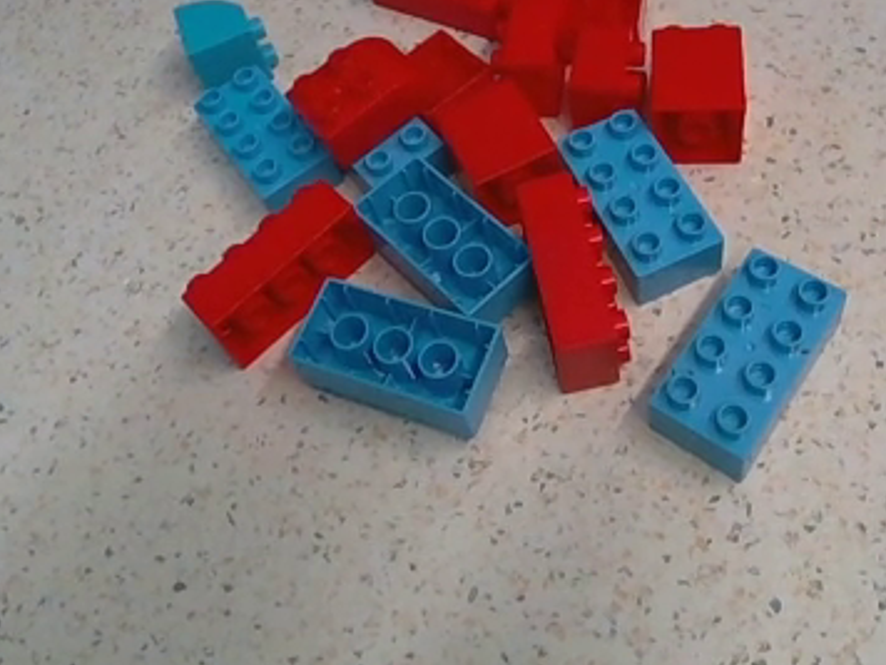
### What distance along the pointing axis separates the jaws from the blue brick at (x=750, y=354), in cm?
16.8 centimetres

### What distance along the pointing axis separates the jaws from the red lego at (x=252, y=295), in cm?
20.3 centimetres

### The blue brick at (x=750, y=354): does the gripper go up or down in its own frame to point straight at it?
down

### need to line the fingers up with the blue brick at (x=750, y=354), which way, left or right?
right

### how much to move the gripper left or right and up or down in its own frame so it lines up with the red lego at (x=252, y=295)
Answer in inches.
2.6 inches to the left and 4.1 inches down

